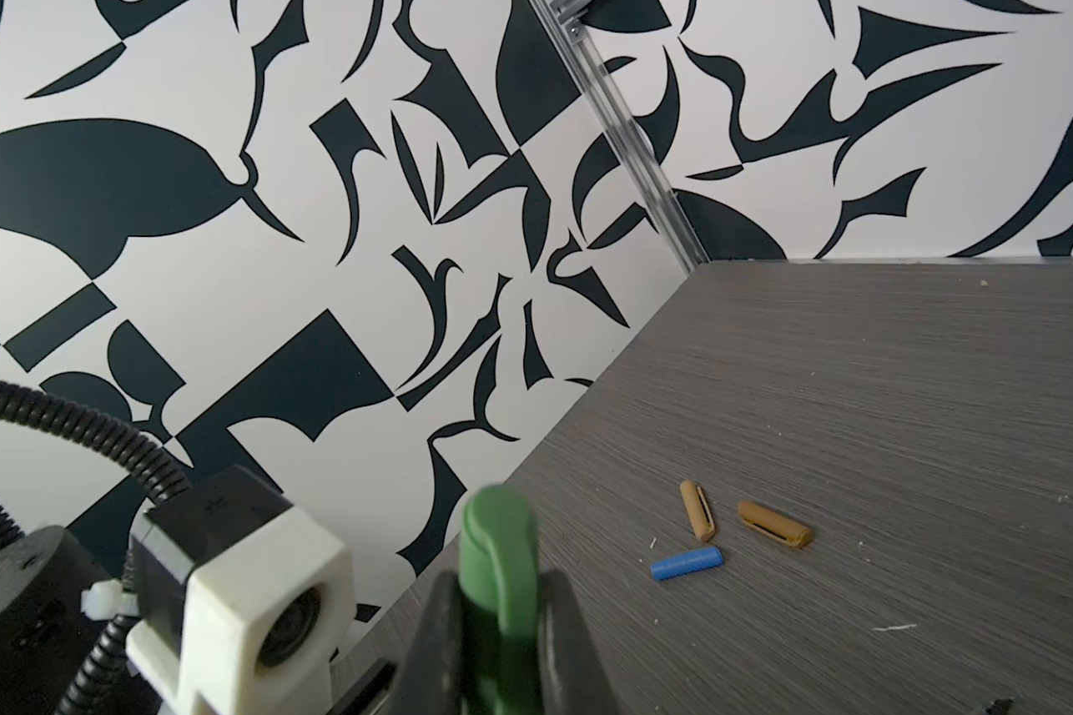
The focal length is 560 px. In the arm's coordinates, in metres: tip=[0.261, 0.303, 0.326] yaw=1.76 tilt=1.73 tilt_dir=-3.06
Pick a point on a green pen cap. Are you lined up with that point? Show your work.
Green pen cap: pixel (496, 552)
Spot straight below the gripper: (492, 597)
Error right in the picture ≈ 0.008 m
Error up in the picture ≈ -0.007 m, after correcting for the viewing angle (in raw pixels, the point is above the landing spot)
Picture right, in the arm's axes = (cos(yaw), sin(yaw)) = (cos(1.76), sin(1.76)) = (-0.188, 0.982)
Picture up, in the arm's axes = (-sin(yaw), cos(yaw)) = (-0.982, -0.188)
Move = error right * picture right + error up * picture up = 0.008 * (-0.188, 0.982) + (-0.007) * (-0.982, -0.188) = (0.005, 0.009) m
Target = tip + move = (0.261, 0.303) + (0.005, 0.009) = (0.266, 0.312) m
Length of the move = sqrt(0.005^2 + 0.009^2) = 0.010 m
Lined up (within 0.02 m)? 0.010 < 0.02, so yes
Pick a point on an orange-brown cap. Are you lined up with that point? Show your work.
Orange-brown cap: pixel (773, 523)
Spot straight below the gripper: (492, 597)
Error right in the picture ≈ 0.061 m
Error up in the picture ≈ 0.284 m
Picture right, in the arm's axes = (cos(yaw), sin(yaw)) = (cos(1.76), sin(1.76)) = (-0.188, 0.982)
Picture up, in the arm's axes = (-sin(yaw), cos(yaw)) = (-0.982, -0.188)
Move = error right * picture right + error up * picture up = 0.061 * (-0.188, 0.982) + 0.284 * (-0.982, -0.188) = (-0.290, 0.007) m
Target = tip + move = (0.261, 0.303) + (-0.290, 0.007) = (-0.029, 0.310) m
Length of the move = sqrt((-0.290)^2 + 0.007^2) = 0.290 m
Lined up (within 0.02 m)? 0.290 >= 0.02, so no
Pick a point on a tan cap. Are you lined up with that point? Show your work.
Tan cap: pixel (698, 511)
Spot straight below the gripper: (492, 597)
Error right in the picture ≈ 0.017 m
Error up in the picture ≈ 0.331 m
Picture right, in the arm's axes = (cos(yaw), sin(yaw)) = (cos(1.76), sin(1.76)) = (-0.188, 0.982)
Picture up, in the arm's axes = (-sin(yaw), cos(yaw)) = (-0.982, -0.188)
Move = error right * picture right + error up * picture up = 0.017 * (-0.188, 0.982) + 0.331 * (-0.982, -0.188) = (-0.328, -0.046) m
Target = tip + move = (0.261, 0.303) + (-0.328, -0.046) = (-0.067, 0.257) m
Length of the move = sqrt((-0.328)^2 + (-0.046)^2) = 0.331 m
Lined up (within 0.02 m)? 0.331 >= 0.02, so no
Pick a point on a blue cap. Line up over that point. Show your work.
Blue cap: pixel (687, 562)
Spot straight below the gripper: (492, 597)
Error right in the picture ≈ -0.009 m, after correcting for the viewing angle (in raw pixels, the point is right of the landing spot)
Error up in the picture ≈ 0.292 m
Picture right, in the arm's axes = (cos(yaw), sin(yaw)) = (cos(1.76), sin(1.76)) = (-0.188, 0.982)
Picture up, in the arm's axes = (-sin(yaw), cos(yaw)) = (-0.982, -0.188)
Move = error right * picture right + error up * picture up = -0.009 * (-0.188, 0.982) + 0.292 * (-0.982, -0.188) = (-0.285, -0.064) m
Target = tip + move = (0.261, 0.303) + (-0.285, -0.064) = (-0.024, 0.239) m
Length of the move = sqrt((-0.285)^2 + (-0.064)^2) = 0.292 m
Lined up already (within 0.02 m)? 0.292 >= 0.02, so no
